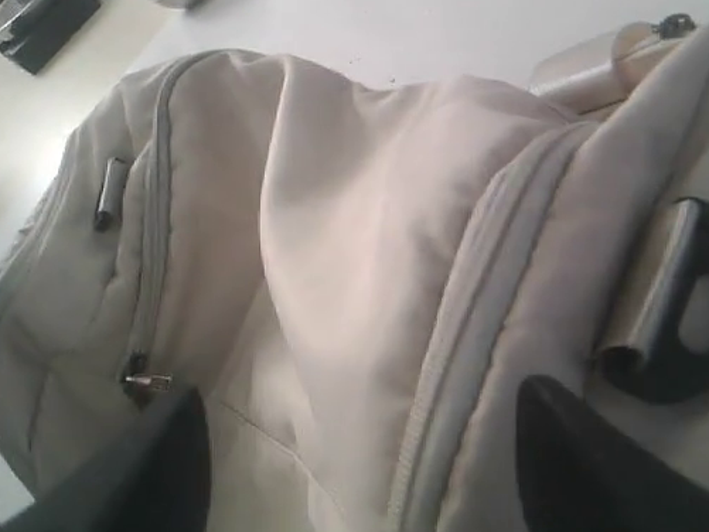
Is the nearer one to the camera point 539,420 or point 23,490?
point 539,420

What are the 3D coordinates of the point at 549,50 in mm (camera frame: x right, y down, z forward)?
(151, -168, 542)

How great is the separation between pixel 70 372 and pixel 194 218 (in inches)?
4.83

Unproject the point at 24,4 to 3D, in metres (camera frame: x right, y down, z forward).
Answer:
(-0.714, -0.566, 1.506)

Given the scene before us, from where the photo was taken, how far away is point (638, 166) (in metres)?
0.184

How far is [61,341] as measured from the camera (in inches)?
17.14

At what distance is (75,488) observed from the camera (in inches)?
3.37

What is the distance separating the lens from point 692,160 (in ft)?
0.622

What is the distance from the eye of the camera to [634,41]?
1.090 feet

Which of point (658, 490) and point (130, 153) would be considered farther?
point (130, 153)

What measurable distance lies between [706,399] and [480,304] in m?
0.056

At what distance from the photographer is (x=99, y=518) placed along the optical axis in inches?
3.08

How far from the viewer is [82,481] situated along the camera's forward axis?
87 mm

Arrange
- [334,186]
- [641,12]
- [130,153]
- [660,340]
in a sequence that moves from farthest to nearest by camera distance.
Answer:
1. [641,12]
2. [130,153]
3. [334,186]
4. [660,340]

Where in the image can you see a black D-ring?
(696, 300)

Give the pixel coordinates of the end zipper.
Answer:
(470, 379)

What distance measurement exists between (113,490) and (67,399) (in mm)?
384

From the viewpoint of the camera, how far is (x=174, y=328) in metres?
0.447

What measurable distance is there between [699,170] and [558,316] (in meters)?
0.058
